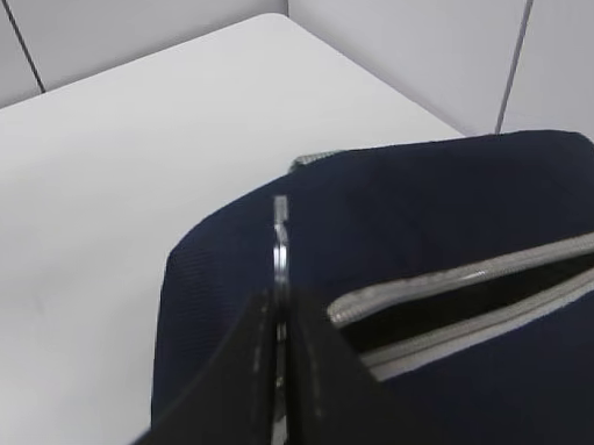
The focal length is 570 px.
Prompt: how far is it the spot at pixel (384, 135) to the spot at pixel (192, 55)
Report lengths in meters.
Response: 0.323 m.

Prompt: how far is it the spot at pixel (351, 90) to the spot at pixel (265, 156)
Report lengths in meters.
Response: 0.155 m.

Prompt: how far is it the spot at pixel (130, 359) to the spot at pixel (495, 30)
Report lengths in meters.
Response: 0.435 m.

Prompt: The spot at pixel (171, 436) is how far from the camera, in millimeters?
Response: 70 mm.

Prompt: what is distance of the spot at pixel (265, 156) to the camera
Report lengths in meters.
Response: 0.616 m.

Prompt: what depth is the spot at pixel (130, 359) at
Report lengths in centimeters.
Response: 44.7 cm.

